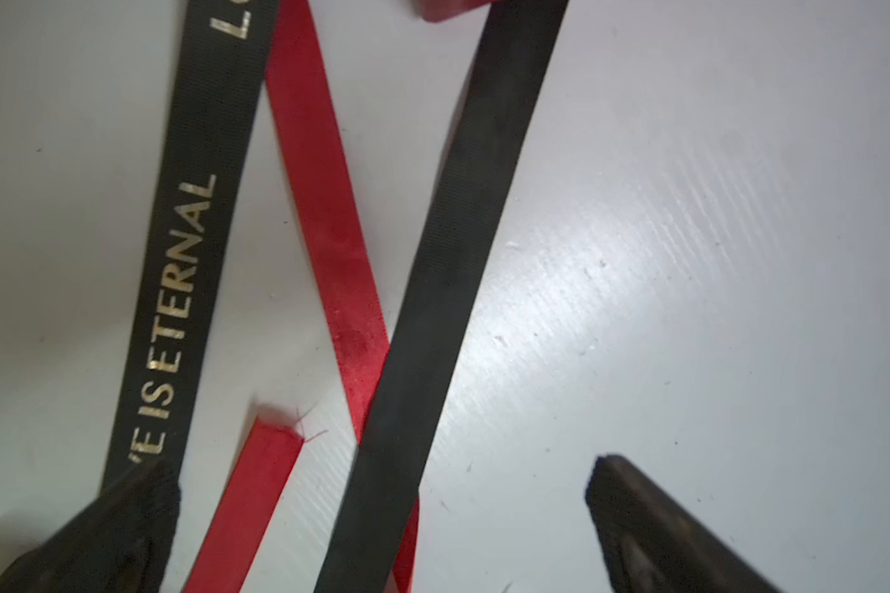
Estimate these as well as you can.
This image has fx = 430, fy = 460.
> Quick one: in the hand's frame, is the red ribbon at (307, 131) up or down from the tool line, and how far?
Move the gripper 54 millimetres up.
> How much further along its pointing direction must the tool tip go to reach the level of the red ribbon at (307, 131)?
77 millimetres or so.
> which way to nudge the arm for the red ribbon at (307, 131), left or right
Going by the photo, left.
